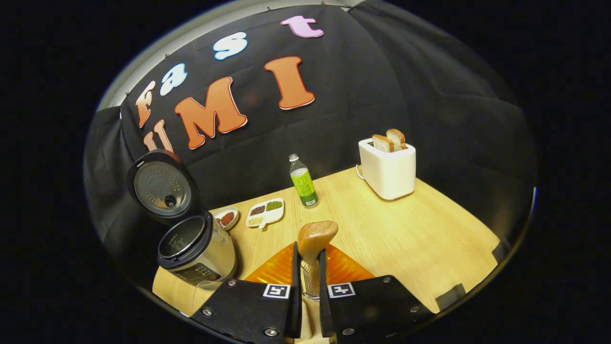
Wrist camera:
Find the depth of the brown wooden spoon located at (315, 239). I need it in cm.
Roughly 10.7 cm.
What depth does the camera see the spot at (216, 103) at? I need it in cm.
Roughly 56.1 cm.
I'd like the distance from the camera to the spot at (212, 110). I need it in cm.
Roughly 57.0 cm.
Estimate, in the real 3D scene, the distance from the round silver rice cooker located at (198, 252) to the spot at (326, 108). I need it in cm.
Roughly 74.0 cm.
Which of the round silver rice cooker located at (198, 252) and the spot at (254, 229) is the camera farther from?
The spot at (254, 229).
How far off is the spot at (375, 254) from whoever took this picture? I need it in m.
Roughly 0.270 m.
